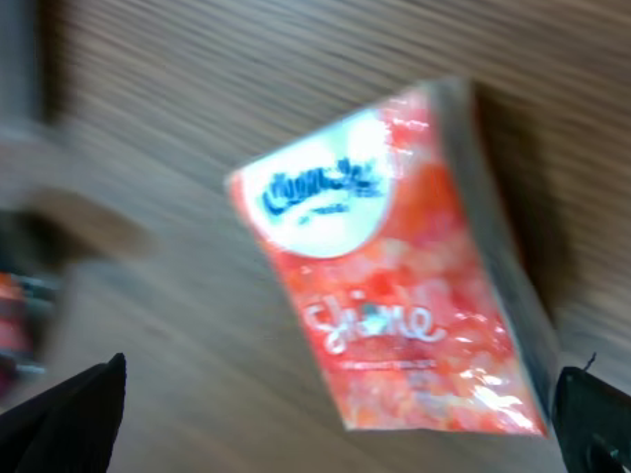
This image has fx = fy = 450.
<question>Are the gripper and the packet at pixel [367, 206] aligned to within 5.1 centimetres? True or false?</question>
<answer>true</answer>
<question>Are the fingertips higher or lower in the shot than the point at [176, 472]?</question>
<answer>higher</answer>
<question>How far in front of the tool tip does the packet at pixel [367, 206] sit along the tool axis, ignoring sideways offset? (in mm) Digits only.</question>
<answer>7</answer>
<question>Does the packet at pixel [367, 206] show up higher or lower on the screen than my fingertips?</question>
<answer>higher</answer>
